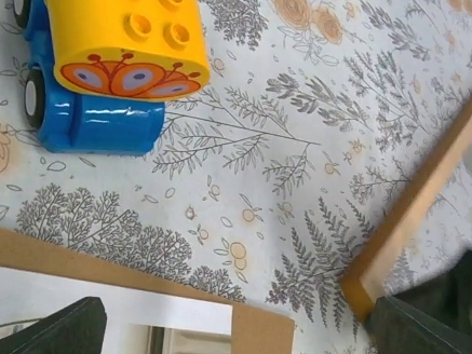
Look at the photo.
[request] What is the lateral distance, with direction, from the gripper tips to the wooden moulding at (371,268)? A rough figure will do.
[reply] Right by 9 cm.
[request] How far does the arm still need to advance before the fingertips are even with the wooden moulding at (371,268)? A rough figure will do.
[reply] 11 cm.
